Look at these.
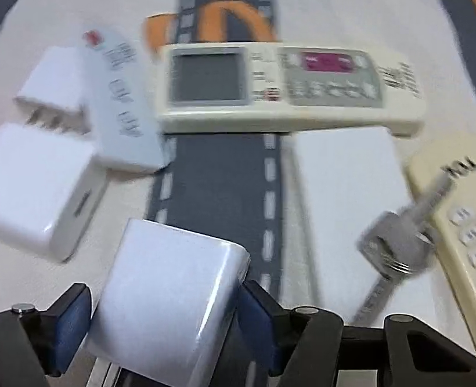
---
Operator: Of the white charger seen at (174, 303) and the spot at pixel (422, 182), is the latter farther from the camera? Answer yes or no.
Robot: yes
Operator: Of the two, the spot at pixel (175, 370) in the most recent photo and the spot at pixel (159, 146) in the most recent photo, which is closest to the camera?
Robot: The spot at pixel (175, 370) in the most recent photo is closer to the camera.
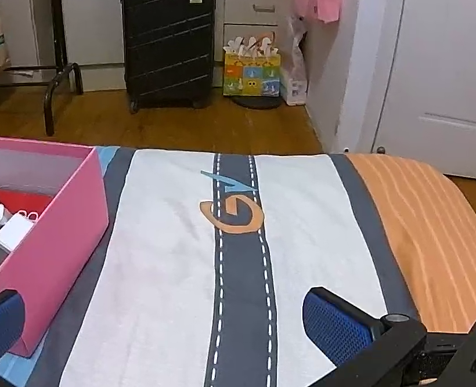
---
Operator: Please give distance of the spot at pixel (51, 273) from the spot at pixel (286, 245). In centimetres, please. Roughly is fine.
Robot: The distance is about 25 cm.
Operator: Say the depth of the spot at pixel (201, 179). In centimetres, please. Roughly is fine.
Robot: About 58 cm.
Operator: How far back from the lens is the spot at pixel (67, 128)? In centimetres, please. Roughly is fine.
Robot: Roughly 157 cm.
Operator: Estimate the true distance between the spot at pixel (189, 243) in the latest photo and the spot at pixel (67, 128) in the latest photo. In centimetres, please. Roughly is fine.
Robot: My estimate is 129 cm.
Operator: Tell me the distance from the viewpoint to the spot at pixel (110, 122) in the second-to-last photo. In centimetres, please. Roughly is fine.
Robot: I'd estimate 18 cm.
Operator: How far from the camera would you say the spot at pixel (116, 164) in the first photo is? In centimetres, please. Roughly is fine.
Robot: Its depth is about 18 cm.
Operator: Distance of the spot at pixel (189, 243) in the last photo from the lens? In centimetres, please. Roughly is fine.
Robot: Depth: 47 cm.
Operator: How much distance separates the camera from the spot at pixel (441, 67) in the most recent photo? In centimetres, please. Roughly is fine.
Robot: It's 130 cm away.
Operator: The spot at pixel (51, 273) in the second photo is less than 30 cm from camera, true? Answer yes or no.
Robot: no
